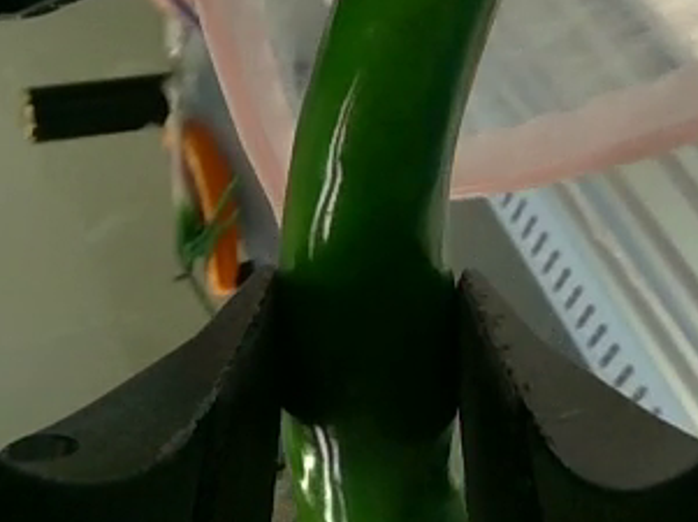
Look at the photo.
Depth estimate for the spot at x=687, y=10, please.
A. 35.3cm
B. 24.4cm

A

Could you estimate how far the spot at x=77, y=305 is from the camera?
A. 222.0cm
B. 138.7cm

A

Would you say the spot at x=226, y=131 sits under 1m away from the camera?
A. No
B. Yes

B

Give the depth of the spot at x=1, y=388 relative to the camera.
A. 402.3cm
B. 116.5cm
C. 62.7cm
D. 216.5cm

D

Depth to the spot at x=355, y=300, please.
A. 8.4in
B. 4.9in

B

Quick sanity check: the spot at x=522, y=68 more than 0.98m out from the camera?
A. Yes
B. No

B

